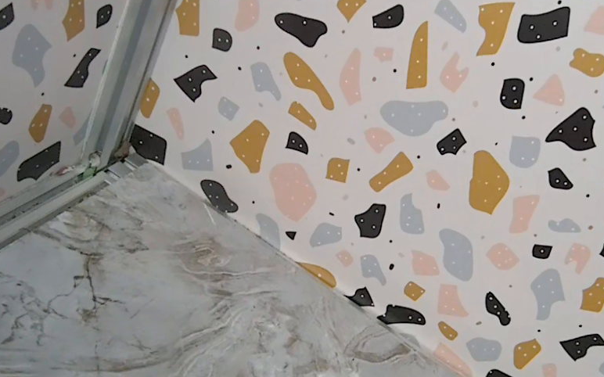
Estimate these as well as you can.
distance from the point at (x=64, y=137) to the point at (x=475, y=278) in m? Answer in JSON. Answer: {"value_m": 0.454}
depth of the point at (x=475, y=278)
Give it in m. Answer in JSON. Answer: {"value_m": 0.564}
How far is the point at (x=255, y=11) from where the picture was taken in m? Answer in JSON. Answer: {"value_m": 0.535}
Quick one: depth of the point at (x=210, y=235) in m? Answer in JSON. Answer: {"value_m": 0.551}
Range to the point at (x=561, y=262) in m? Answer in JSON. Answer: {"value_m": 0.530}
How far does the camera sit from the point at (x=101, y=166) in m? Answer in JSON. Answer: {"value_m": 0.588}
